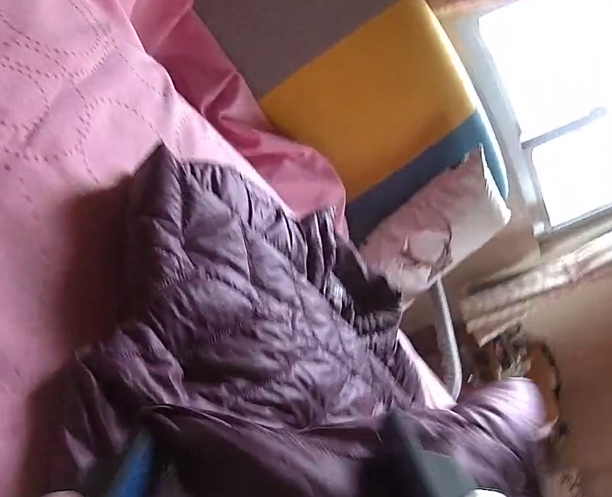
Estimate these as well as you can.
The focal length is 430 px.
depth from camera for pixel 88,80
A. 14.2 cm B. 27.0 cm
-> B
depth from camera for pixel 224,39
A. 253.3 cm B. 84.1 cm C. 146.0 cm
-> B
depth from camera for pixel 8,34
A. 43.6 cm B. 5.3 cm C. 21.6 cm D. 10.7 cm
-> C
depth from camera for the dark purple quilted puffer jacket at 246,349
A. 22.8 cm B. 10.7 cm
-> A
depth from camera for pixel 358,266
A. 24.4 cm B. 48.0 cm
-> B
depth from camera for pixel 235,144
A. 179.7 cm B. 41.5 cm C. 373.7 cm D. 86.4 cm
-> D
